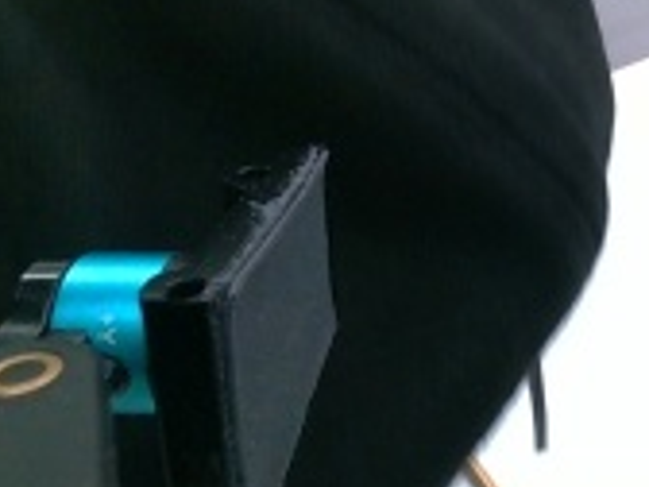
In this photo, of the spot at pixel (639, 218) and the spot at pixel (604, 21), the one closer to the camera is the spot at pixel (639, 218).
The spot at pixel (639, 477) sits 29.0 centimeters from the camera.
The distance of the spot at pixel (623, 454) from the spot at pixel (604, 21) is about 201.9 centimeters.
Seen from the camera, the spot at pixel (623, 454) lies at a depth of 29.9 centimeters.
